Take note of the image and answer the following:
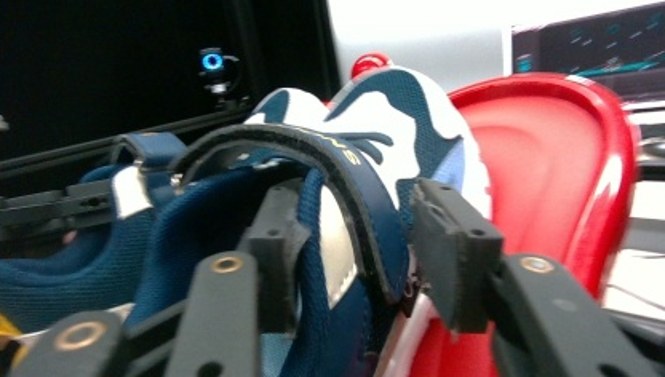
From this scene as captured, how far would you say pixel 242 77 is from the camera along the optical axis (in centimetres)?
133.9

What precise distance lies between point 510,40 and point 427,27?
1.052 ft

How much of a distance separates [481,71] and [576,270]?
4.673 feet

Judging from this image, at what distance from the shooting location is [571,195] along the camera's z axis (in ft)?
0.504

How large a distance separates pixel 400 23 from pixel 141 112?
42.05 inches

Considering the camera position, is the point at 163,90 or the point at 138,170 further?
the point at 163,90

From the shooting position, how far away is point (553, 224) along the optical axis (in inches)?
5.90

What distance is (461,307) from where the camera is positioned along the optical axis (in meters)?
0.078

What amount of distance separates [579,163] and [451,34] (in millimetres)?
1404

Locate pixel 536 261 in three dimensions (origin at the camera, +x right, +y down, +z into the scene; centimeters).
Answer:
(4.2, 1.5, 7.2)

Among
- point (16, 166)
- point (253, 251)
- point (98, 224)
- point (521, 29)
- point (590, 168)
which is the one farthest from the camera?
point (521, 29)

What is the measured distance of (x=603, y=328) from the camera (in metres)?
0.055

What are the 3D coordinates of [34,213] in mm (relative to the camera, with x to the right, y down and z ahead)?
(-144, 12, 166)

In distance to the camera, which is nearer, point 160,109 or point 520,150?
point 520,150

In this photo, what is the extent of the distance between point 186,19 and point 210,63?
0.502ft

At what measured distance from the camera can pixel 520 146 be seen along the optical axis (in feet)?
0.616

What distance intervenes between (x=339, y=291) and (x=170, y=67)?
1252 millimetres

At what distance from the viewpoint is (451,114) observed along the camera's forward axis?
0.165 meters

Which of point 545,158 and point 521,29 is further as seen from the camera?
point 521,29

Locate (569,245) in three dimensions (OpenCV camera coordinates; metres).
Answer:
(0.095, 0.023, 0.139)

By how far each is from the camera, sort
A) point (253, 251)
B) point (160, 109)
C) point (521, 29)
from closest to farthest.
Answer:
point (253, 251) < point (160, 109) < point (521, 29)

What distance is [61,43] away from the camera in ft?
2.971

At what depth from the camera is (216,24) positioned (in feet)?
4.111
